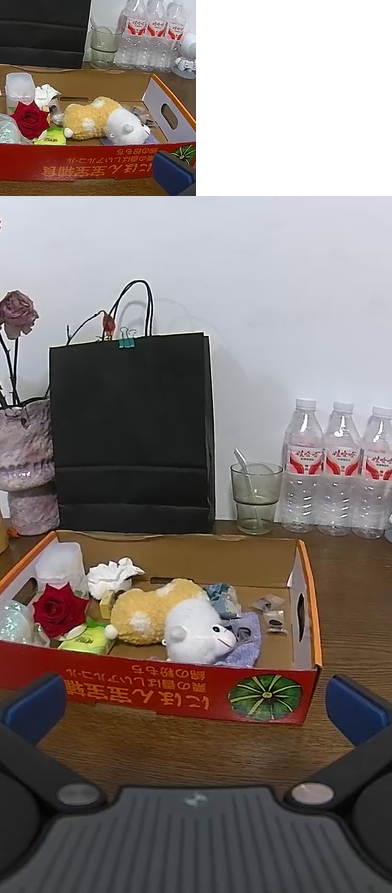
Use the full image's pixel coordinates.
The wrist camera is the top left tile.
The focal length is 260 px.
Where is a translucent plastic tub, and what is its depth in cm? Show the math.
Pixel: (19, 84)
Edges: (6, 94), (34, 92)
Span in pixels = √((34 − 6)² + (94 − 92)²) = 28 px
Physical span ≈ 4.5 cm
Depth = focal length × physical span ÷ span in pixels = 260 × 4.5 ÷ 28 = 41.8 cm
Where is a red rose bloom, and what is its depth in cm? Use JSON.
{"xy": [31, 117], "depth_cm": 37.0}
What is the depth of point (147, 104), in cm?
54.7
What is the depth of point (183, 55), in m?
0.745
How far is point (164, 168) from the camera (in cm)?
12.3
